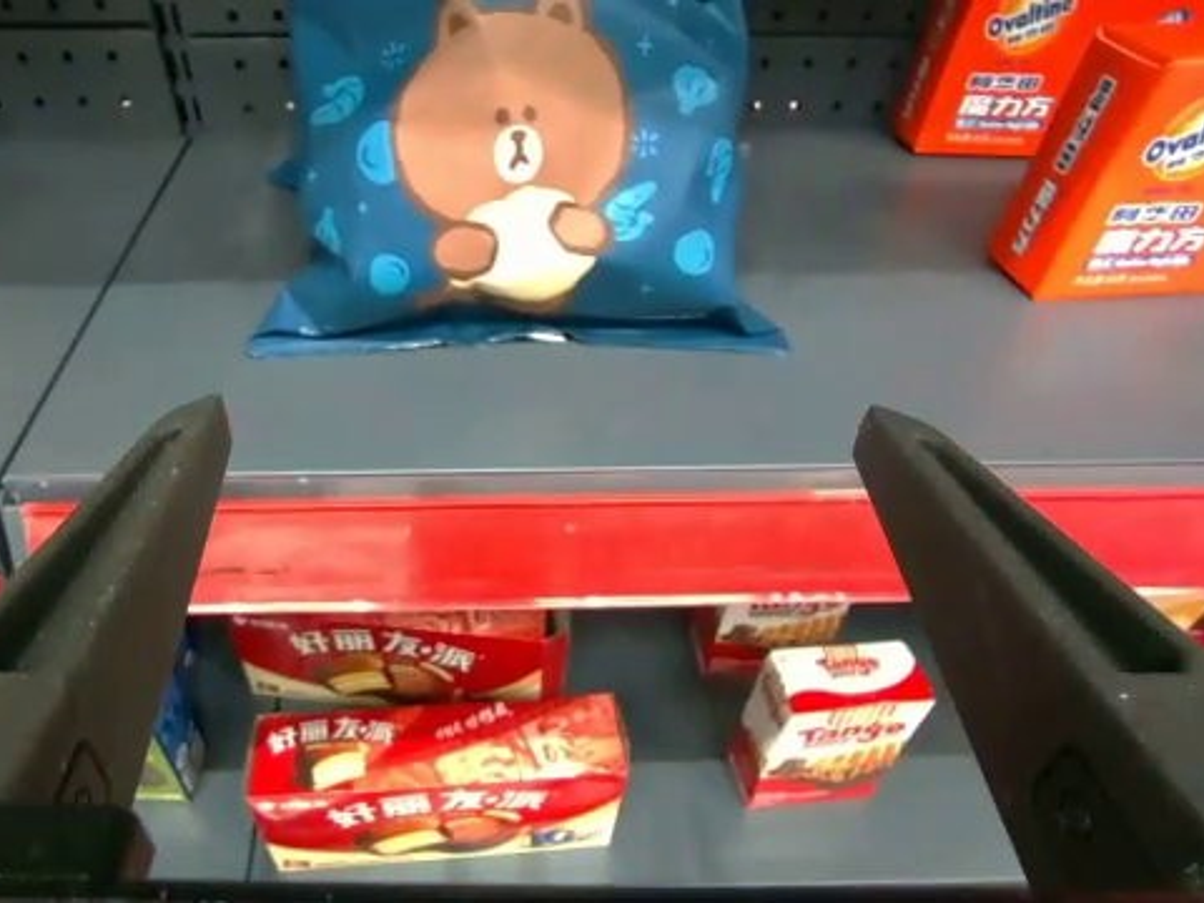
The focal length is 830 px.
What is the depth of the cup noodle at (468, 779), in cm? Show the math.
Physical size ≈ 24.0 cm
Edge pixels: (248, 795), (626, 768)
Size in the image = √((626 − 248)² + (795 − 768)²) = 379 px
Depth = focal length × physical size ÷ size in the image = 830 × 24.0 ÷ 379 = 52.6 cm
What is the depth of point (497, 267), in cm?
30.7
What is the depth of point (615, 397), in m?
0.316
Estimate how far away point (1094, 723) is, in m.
0.077
